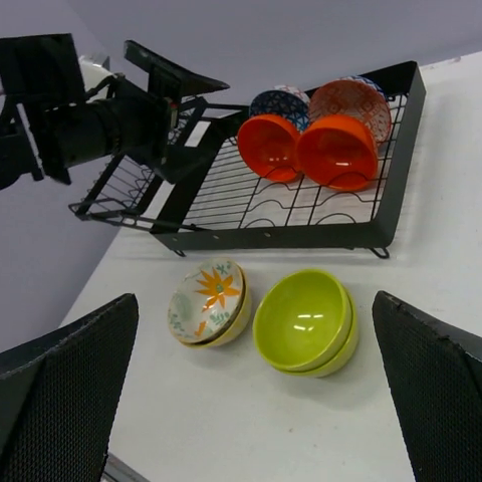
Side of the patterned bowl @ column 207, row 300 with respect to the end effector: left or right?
left
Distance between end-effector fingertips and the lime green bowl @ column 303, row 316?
301 mm
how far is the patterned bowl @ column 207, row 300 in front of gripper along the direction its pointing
213 mm
